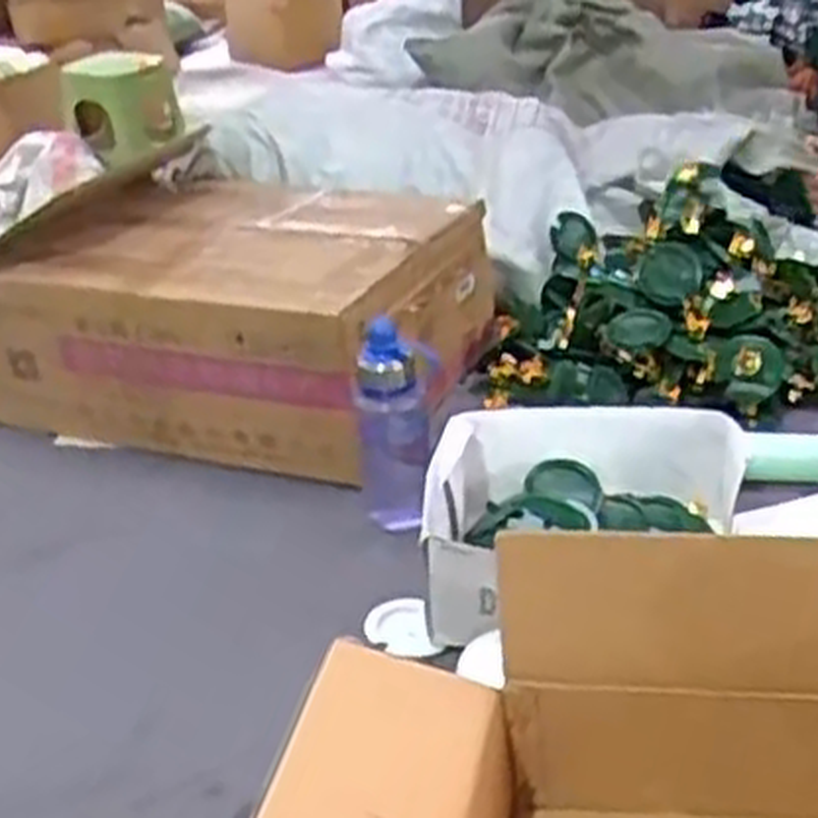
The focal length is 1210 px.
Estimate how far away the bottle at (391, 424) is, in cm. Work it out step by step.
Endpoints: (396, 323), (374, 521)
True span: about 20.2 cm
Span in the image = sqrt((396 - 374)^2 + (521 - 323)^2) = 199 px
Depth = focal length * true span / span in the image = 1210 * 20.2 / 199 = 122.8 cm
